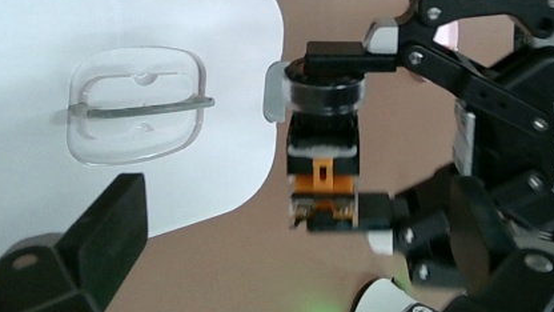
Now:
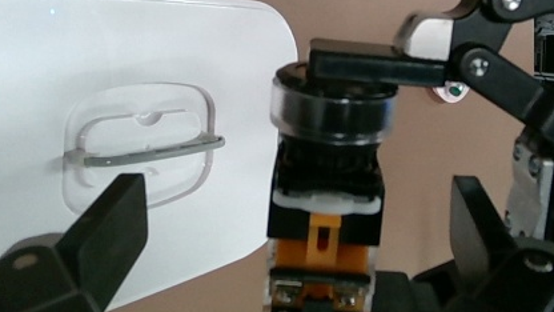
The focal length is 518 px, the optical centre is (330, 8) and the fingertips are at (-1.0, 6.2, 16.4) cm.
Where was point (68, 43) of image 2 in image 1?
[72, 7]
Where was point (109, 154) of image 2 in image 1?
[110, 108]
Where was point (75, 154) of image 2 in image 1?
[78, 107]
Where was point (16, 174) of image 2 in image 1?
[26, 122]
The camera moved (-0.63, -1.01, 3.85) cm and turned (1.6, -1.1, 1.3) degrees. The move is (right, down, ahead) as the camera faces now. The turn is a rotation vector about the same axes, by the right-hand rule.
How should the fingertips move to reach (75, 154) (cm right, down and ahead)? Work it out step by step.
Same point in image 1: (78, 107)
Lens distortion: small
Corrected for the turn = (78, 107) rotated by (-1.6, 1.1, -1.3) degrees = (91, 127)
Disparity in y = 127 - 154 = -27 px
Pixels from centre = 127 - 8 = 119 px
Depth = (focal length * move down - pixels from centre * move ahead) / disparity = (518 * (-1.01) - 119 * 3.85) / (-27) = (-523.18 - 458.15) / (-27) = -981.33 / (-27) = 36.3 cm
Right of the camera ~ -18.1 cm
Down from the camera ~ 10.3 cm
Offset = (right, down, depth) - fingertips = (-18.1, 10.3, 36.3) - (-1.0, 6.2, 16.4) = (-17.1, 4.1, 19.9) cm
Would the fingertips close on that exact spot? no
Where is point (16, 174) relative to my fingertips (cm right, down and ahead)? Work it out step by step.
Same point in image 1: (26, 122)
Lens distortion: small
Corrected for the turn = (26, 122) rotated by (-1.6, 1.1, -1.3) degrees = (40, 143)
Disparity in y = 143 - 174 = -31 px
Pixels from centre = 143 - 8 = 135 px
Depth = (focal length * move down - pixels from centre * move ahead) / disparity = (518 * (-1.01) - 135 * 3.85) / (-31) = (-523.18 - 519.75) / (-31) = -1042.93 / (-31) = 33.6 cm
Right of the camera ~ -20.7 cm
Down from the camera ~ 10.8 cm
Offset = (right, down, depth) - fingertips = (-20.7, 10.8, 33.6) - (-1.0, 6.2, 16.4) = (-19.7, 4.6, 17.2) cm
Would the fingertips close on that exact spot? no
